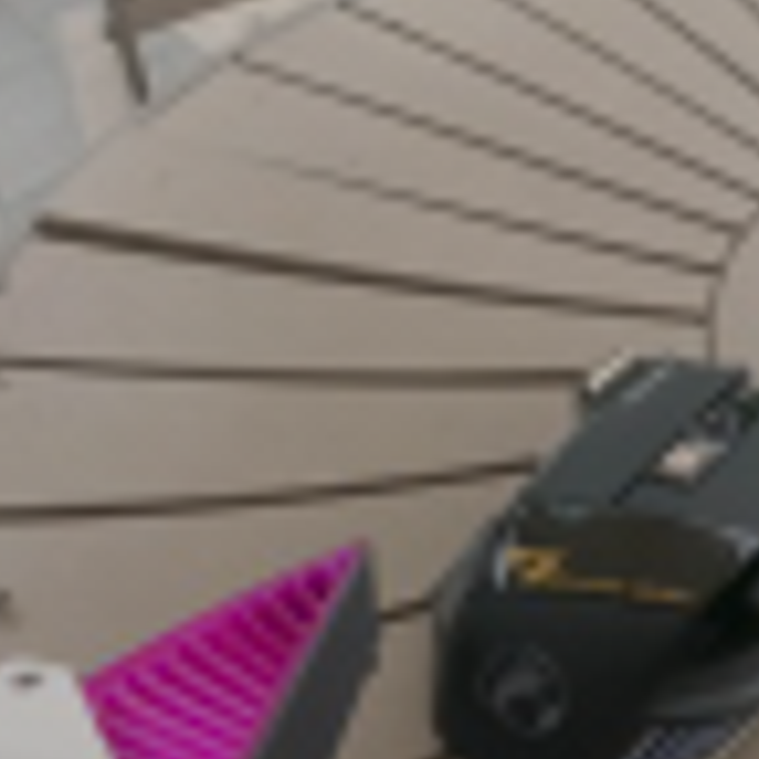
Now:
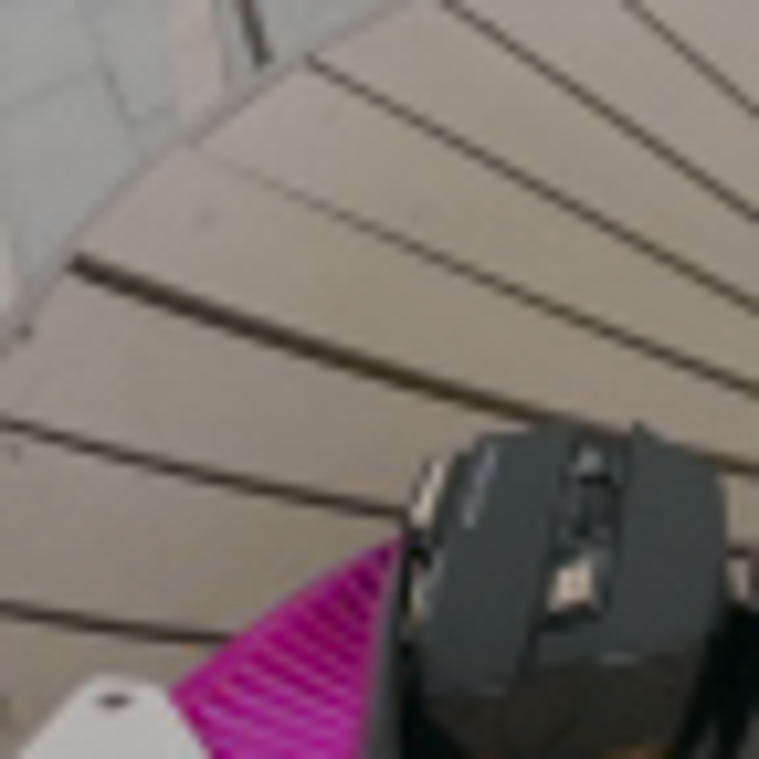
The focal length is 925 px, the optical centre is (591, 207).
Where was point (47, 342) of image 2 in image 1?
[21, 291]
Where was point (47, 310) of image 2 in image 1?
[17, 267]
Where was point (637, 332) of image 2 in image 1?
[553, 227]
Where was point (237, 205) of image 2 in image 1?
[186, 167]
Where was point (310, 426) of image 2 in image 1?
[281, 324]
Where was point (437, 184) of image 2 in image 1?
[366, 138]
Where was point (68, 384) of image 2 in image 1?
[44, 320]
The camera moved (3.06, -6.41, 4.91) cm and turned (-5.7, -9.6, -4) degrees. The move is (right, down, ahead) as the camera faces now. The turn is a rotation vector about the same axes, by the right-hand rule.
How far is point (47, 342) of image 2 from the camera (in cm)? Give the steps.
Same point in image 1: (21, 291)
Lens distortion: too large to triangulate
Depth by eye ≈ 29.6 cm
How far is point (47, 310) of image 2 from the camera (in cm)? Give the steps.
Same point in image 1: (17, 267)
Lens distortion: too large to triangulate
Depth by eye ≈ 30.7 cm
